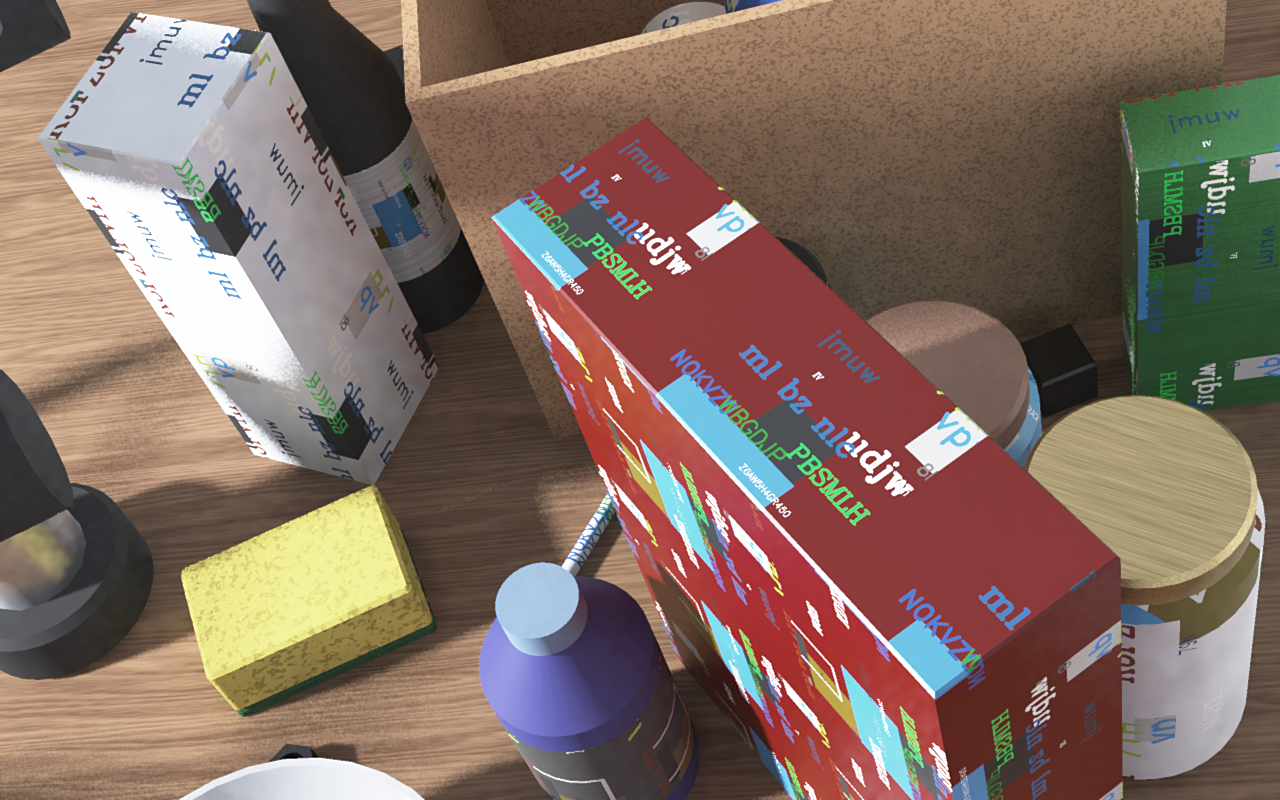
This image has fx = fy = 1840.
Operator: What's the sponge at (x=306, y=602)'s width? Measure in m.
Robot: 0.096 m.
Operator: What's the minimum gripper opening that fits around the box at (x=245, y=240)? Measure in m.
Robot: 0.098 m.
Operator: i need the depth for the cube at (x=1061, y=369)
Measure in m.
Robot: 0.776 m.
